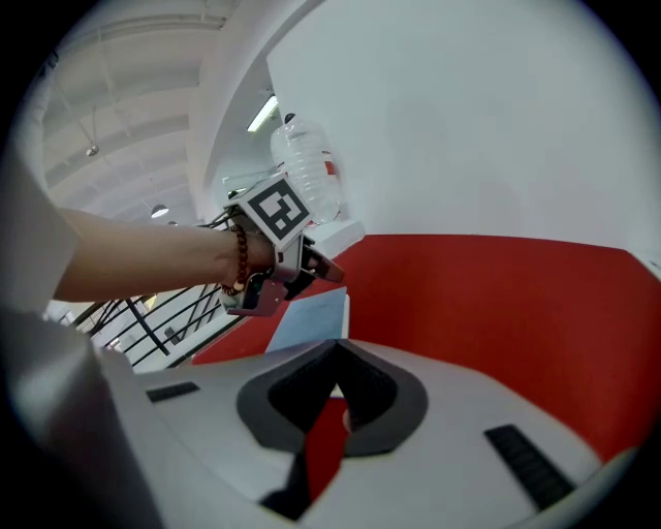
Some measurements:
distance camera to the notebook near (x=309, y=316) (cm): 31
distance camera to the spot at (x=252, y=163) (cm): 367
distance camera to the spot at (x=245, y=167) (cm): 356
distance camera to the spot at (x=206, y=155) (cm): 177
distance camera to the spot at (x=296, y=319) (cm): 31
